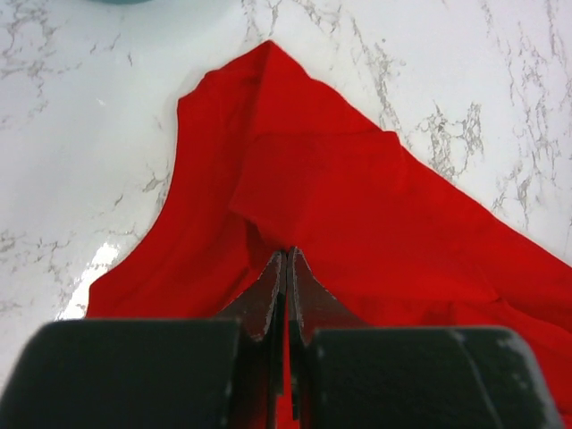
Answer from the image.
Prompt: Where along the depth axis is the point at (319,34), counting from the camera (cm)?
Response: 27.6 cm

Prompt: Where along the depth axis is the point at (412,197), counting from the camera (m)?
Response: 0.277 m

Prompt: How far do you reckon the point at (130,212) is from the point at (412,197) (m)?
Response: 0.205 m

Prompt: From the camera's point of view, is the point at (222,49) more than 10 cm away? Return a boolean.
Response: true

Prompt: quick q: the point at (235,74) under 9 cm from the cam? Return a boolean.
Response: false

